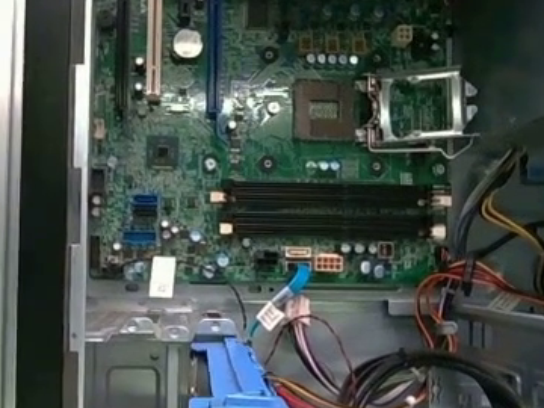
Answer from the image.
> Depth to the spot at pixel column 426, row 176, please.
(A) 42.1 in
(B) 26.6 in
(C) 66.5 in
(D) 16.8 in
D
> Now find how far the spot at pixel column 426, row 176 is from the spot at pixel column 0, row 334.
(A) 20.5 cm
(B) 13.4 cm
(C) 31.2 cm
C
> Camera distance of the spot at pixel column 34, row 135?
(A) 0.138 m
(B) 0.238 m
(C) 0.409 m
B
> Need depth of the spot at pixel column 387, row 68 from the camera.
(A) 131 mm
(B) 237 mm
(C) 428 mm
C
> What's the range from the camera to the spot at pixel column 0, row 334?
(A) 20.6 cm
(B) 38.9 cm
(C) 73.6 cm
B
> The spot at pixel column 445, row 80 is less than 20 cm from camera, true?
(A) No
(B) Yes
A
